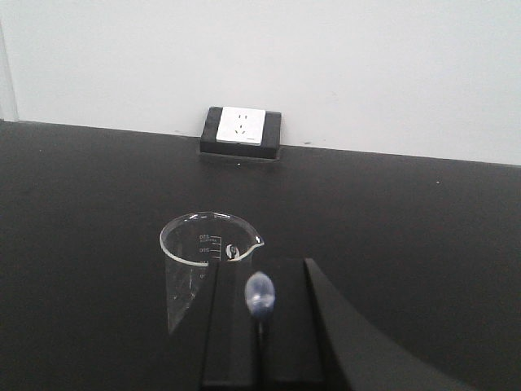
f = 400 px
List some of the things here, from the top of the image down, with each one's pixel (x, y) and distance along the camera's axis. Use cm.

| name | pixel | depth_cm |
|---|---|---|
| black and white power outlet | [227, 130] | 77.5 |
| clear glass beaker | [189, 242] | 35.3 |

